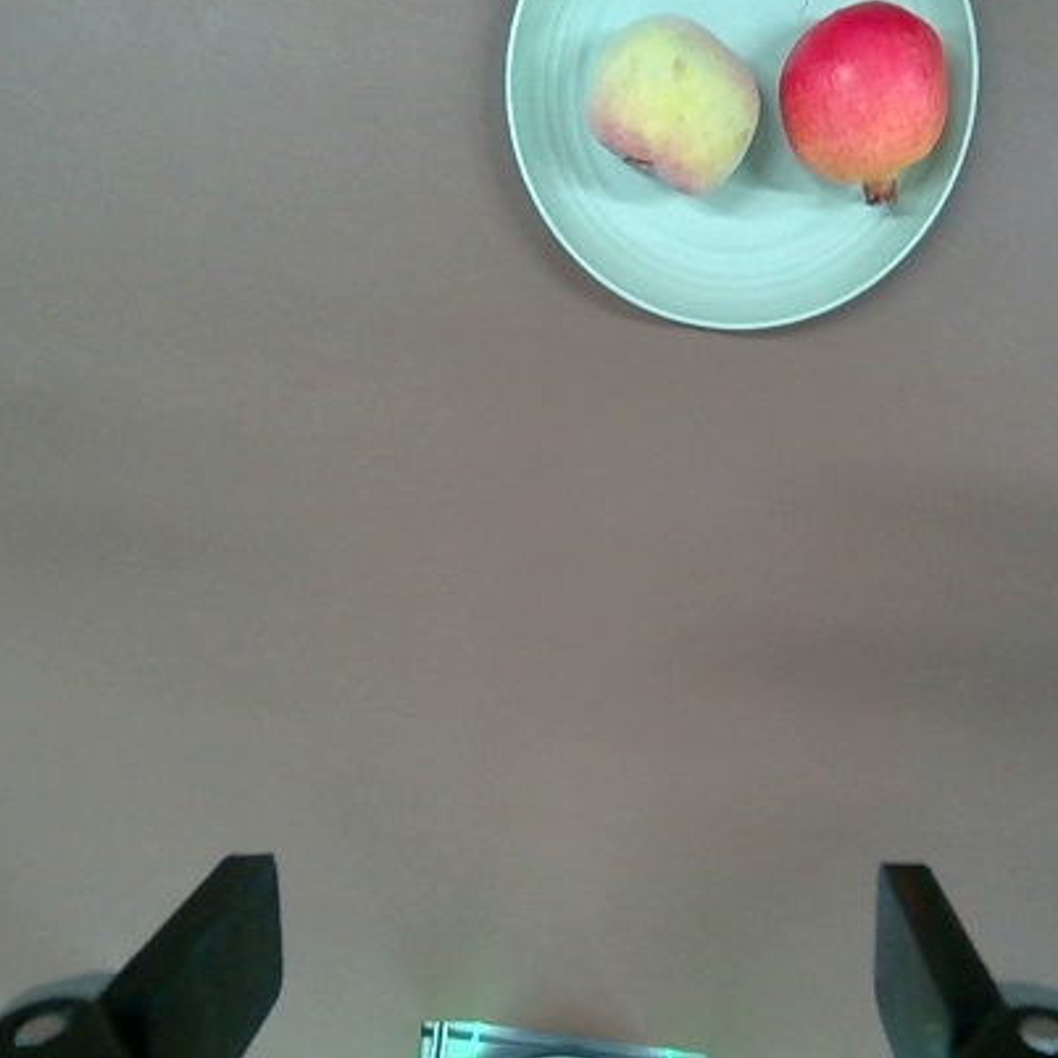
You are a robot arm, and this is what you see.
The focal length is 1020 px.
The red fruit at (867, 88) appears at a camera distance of 44.3 centimeters.
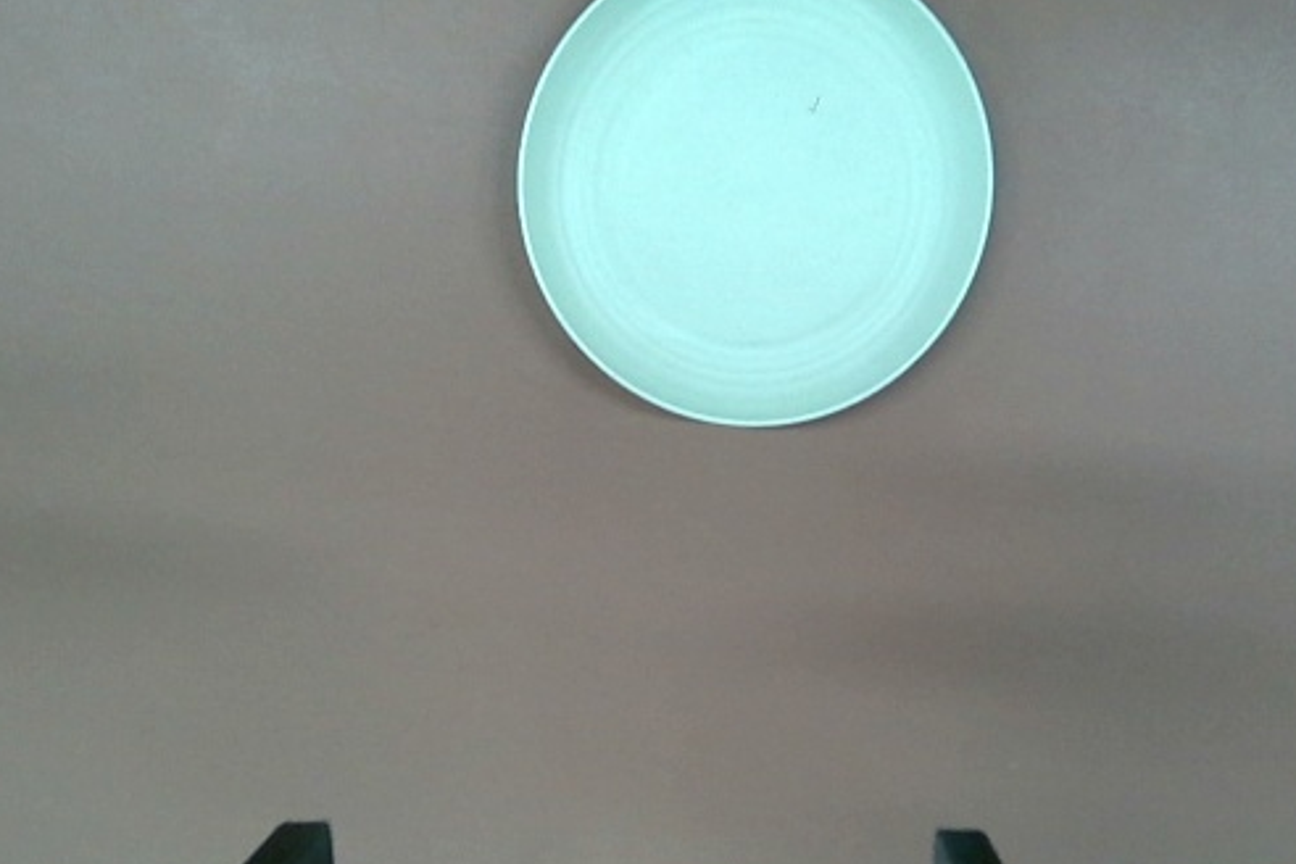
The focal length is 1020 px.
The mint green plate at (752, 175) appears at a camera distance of 50.2 centimeters.
